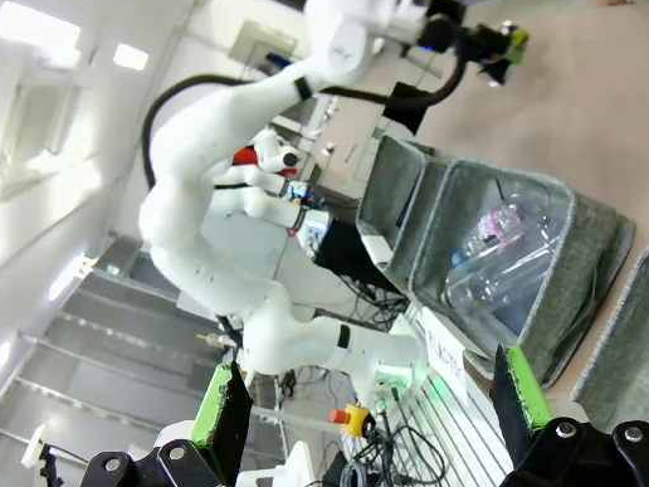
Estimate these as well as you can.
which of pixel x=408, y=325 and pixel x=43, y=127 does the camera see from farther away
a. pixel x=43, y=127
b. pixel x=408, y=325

a.

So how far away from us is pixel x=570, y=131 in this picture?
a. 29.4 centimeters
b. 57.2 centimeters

b.

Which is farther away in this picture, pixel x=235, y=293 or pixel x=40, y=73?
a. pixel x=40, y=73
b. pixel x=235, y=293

a.

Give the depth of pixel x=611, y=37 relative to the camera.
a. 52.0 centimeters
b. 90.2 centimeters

a.

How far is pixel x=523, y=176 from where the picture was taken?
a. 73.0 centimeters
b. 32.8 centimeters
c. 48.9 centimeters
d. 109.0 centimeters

c.

